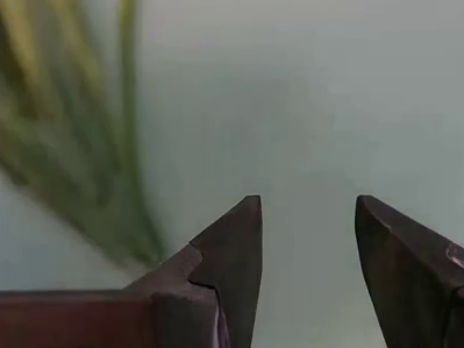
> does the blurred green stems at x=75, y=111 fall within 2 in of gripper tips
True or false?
false
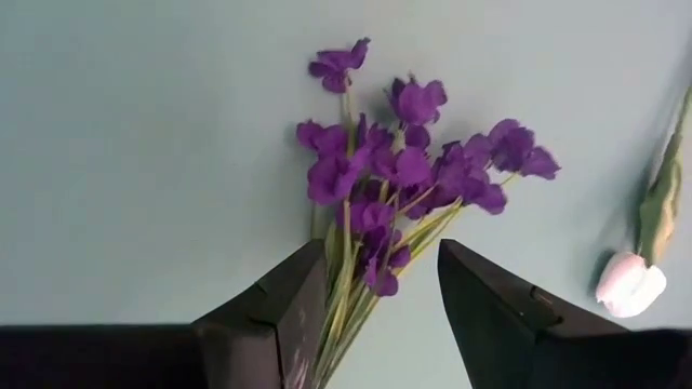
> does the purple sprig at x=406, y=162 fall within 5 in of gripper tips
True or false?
true
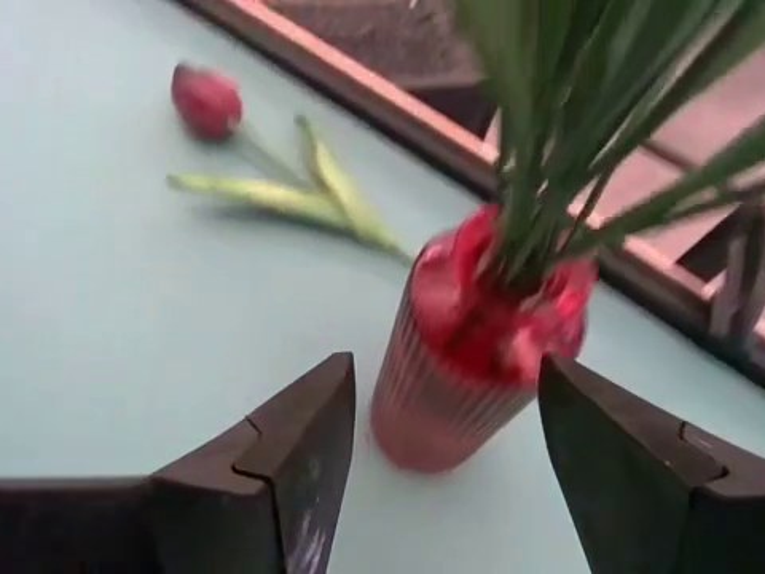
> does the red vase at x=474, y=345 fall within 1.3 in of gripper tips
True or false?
true
